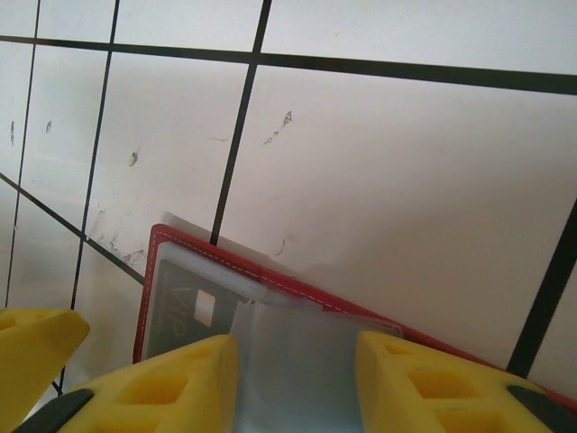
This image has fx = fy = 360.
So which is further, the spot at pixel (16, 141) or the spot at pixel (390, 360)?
spot at pixel (16, 141)
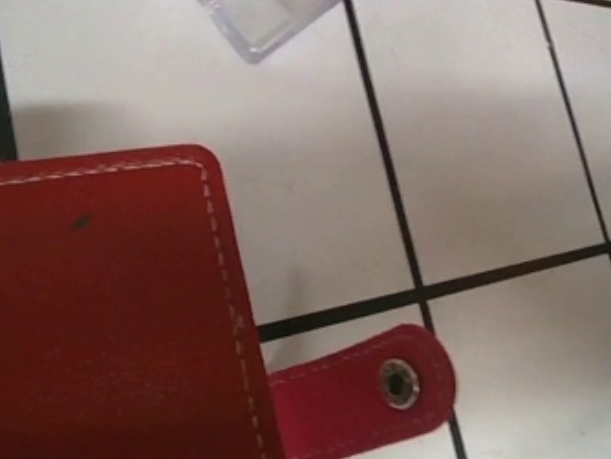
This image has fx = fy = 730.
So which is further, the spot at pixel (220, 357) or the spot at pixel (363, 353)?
spot at pixel (363, 353)
